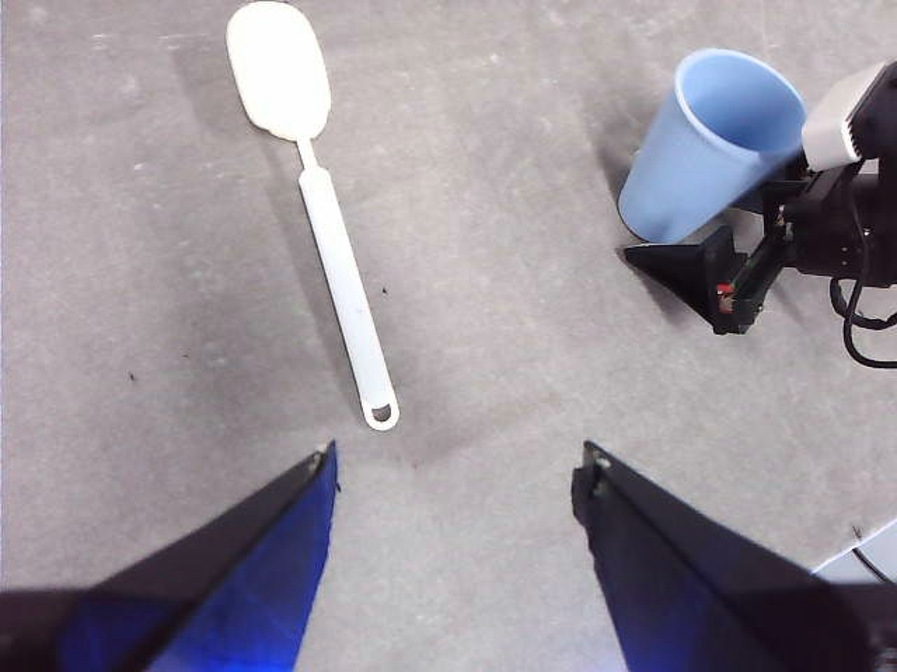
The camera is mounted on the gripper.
- how far left or right do the fingers have to go to be in line with the cup at x=701, y=154
(in mm) No need to be exact. Number only. Count left as positive.
= -136
- Along the line the hand is pointing, how far ahead of the fingertips does the cup at x=701, y=154 lie? (in mm) No need to be exact. Number only.
= 271
- Gripper pointing at the brush at x=334, y=252 with under 50 mm of offset from its axis? Yes or no?
= No
- What's the end-effector-frame vertical offset between the gripper's line and the cup at x=701, y=154? (in mm) No need to be exact. Number only. Count up as positive.
= +41
- How far in front of the end effector tip, along its axis, is the brush at x=334, y=252? (in mm) No need to be exact. Number only.
= 266
